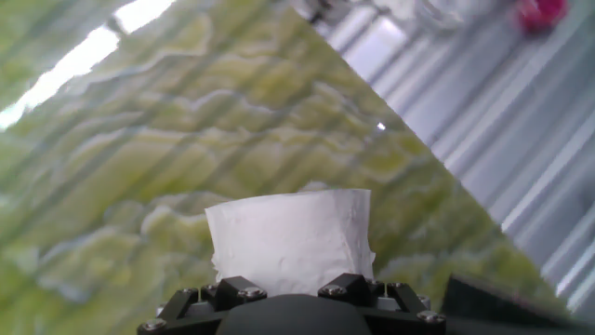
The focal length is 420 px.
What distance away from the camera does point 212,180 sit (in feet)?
1.226

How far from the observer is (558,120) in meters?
0.414

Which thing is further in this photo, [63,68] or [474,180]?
[474,180]

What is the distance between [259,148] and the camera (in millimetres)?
380

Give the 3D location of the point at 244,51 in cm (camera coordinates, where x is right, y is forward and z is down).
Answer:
(-5.2, 38.5, -10.2)

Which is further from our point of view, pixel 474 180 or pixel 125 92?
pixel 474 180

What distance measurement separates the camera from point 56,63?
1.206 ft

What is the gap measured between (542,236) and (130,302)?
382 mm

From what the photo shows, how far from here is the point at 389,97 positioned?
1.305 feet

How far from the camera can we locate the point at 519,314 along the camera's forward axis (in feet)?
1.276

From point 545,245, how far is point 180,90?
370 millimetres

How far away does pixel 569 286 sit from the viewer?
1.319 ft

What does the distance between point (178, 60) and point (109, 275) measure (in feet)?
0.646

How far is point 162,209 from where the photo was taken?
1.206 feet

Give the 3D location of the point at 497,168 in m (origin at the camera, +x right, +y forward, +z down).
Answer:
(0.189, 0.404, 0.005)

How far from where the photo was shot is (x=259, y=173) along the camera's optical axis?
0.378 metres

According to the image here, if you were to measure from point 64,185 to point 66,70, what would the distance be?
10.0 cm

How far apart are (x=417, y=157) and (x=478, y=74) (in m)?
0.103

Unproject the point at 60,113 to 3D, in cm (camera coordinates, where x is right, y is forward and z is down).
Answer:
(-20.7, 36.5, -4.4)

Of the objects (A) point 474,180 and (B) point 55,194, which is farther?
(A) point 474,180

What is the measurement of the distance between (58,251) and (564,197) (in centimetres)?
46.5
